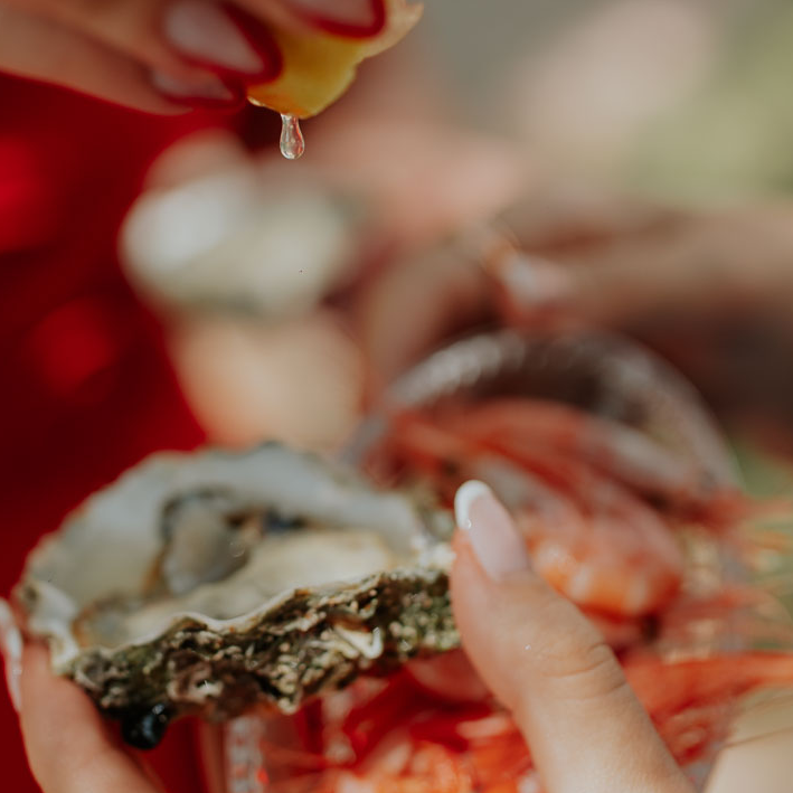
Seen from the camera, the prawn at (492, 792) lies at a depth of 36.5 centimeters.
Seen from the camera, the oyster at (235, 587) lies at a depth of 38.5 centimeters.
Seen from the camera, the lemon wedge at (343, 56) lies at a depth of 27.4 centimeters.
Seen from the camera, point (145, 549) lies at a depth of 40.0 centimeters.
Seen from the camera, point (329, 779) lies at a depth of 37.5 centimeters.
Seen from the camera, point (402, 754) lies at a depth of 37.8 centimeters.
